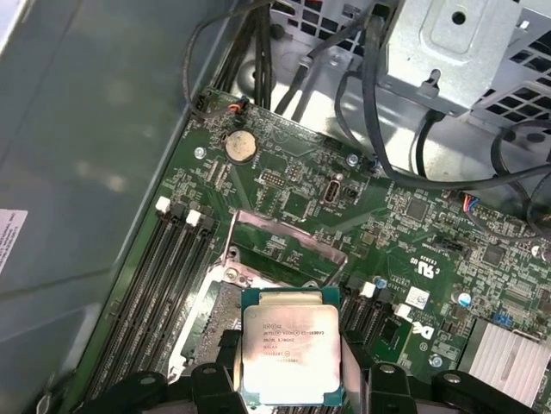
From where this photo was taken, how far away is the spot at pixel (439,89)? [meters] Depth: 0.146 m.
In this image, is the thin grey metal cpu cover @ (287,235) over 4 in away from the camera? Yes.
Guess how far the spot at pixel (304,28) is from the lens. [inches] It's about 9.2 in away.
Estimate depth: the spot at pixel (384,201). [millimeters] The spot at pixel (384,201) sits about 225 mm away.
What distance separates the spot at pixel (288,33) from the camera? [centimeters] It's about 24.4 cm away.
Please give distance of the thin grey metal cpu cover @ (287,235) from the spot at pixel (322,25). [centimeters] Around 13.8 cm, point to point.
